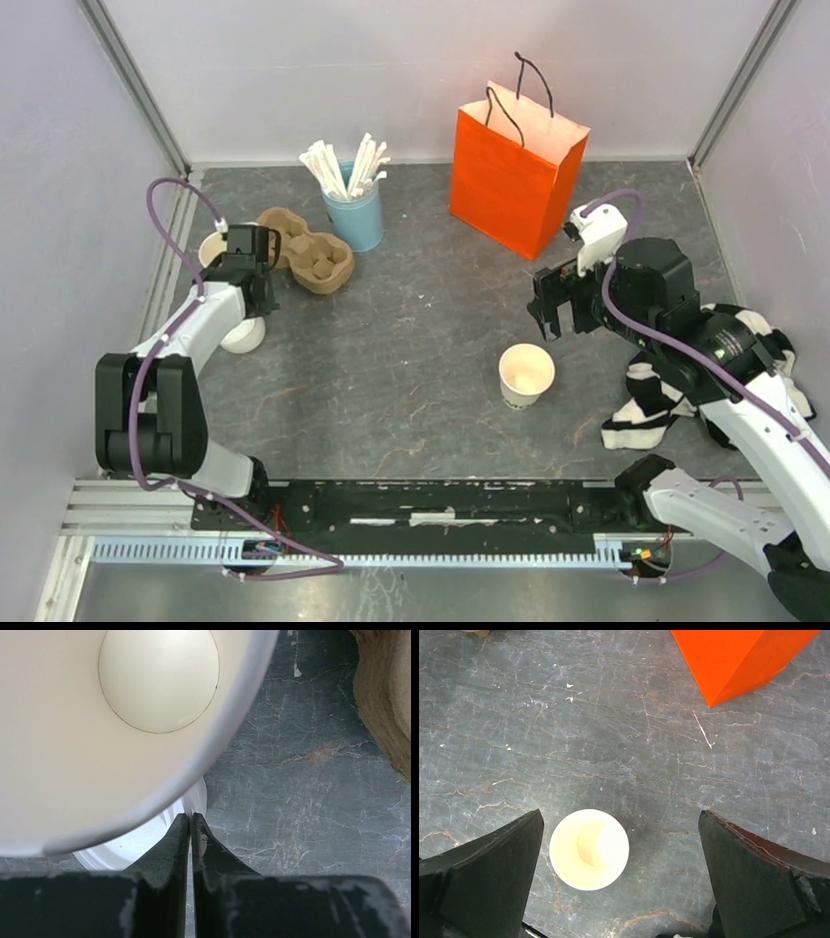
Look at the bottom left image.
Of point 232,837 and the white lid at 121,849, the lower depth value goes to the white lid at 121,849.
Of point 389,720 and point 375,772, the camera is farther from point 375,772.
Of point 200,820 and point 396,850, the one farther from the camera is point 396,850.
